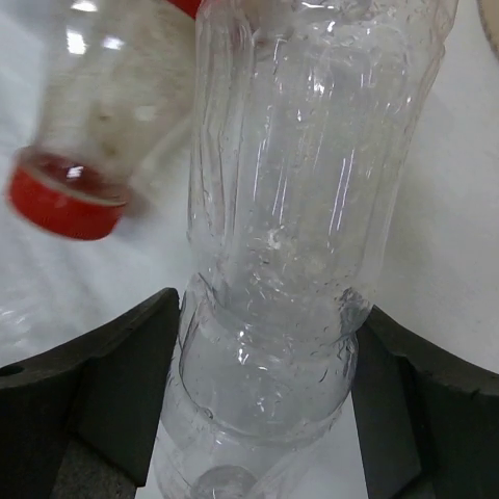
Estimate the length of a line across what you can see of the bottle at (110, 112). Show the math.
Real size ≈ 5.2 cm
Edges: (44, 95), (171, 128)
Size in the image = √((171 − 44)² + (128 − 95)²) = 131 px
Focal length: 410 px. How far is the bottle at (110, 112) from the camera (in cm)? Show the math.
Depth = focal length × real size / size in the image = 410 × 5.2 / 131 = 16.3 cm
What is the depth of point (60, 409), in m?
0.07
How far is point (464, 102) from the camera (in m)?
0.16
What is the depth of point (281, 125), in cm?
11.6
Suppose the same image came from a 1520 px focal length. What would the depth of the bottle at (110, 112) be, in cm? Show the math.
Depth = focal length × real size / size in the image = 1520 × 5.2 / 131 = 60.3 cm
